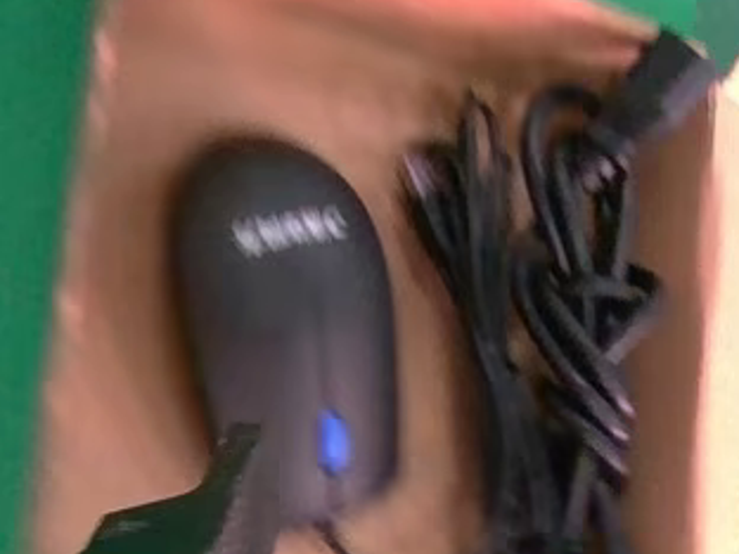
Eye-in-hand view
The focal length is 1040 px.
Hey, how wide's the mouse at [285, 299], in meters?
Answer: 0.055 meters
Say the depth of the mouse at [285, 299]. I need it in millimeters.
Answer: 268 millimeters
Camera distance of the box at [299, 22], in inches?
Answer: 12.0 inches
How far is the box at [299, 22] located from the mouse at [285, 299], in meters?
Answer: 0.094 meters
